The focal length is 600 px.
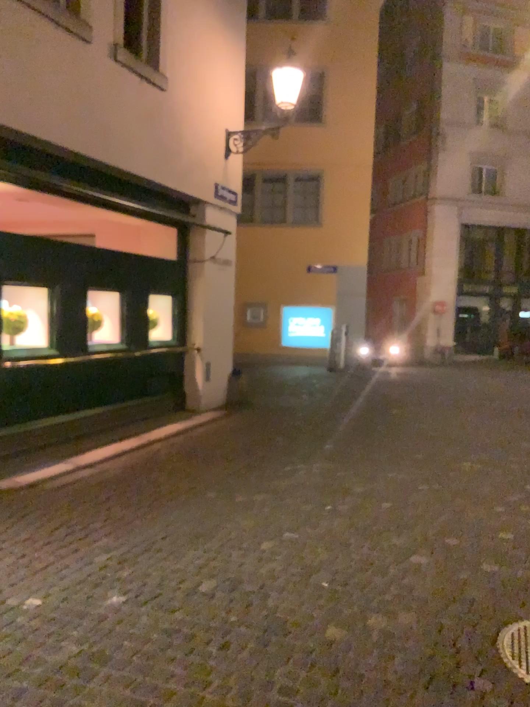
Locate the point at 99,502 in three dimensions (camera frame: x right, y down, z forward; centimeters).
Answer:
(-130, 124, 470)

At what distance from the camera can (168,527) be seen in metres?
4.20

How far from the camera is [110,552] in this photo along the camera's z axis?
376 centimetres

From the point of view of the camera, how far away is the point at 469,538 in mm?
4000

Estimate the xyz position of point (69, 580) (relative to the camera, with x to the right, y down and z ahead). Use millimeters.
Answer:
(-1102, 1324, 3369)

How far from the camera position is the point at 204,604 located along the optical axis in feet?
10.1

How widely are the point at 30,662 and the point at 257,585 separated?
1.20 m

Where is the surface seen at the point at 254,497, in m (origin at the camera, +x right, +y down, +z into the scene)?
(-0.08, 1.24, 4.87)

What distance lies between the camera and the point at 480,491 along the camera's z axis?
16.2ft

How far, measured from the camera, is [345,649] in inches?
106

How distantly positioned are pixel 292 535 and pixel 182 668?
1586 mm

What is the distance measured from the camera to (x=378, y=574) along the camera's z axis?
344 centimetres

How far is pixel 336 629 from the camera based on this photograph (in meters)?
2.84

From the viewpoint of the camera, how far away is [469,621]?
2.97 meters
